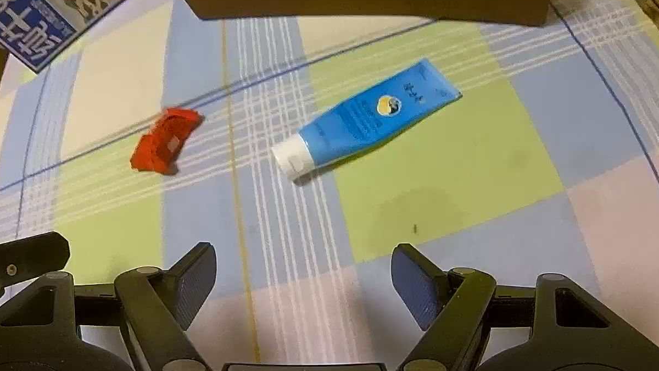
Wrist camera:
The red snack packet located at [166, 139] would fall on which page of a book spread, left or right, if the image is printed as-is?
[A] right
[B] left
[B]
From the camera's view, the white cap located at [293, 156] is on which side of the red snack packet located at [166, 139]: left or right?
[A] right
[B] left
[A]
